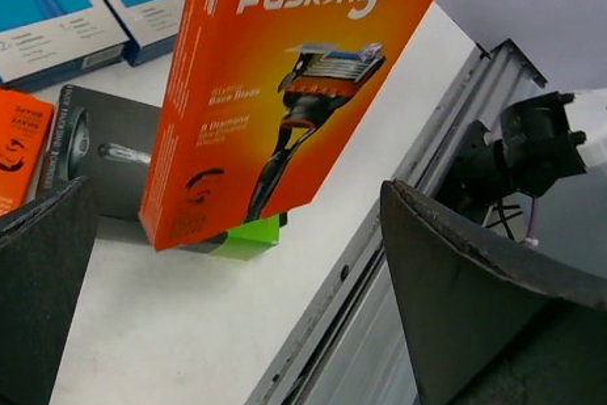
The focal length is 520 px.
(1) For someone facing the lens head-on, which arm, left or right, could reach the light blue pack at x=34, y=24 without crossing their body?
A: left B: right
Solution: B: right
(2) In the camera view, is neither 'the gripper is left of the light blue pack' nor 'the light blue pack is right of the gripper' false?
A: yes B: no
Solution: B: no
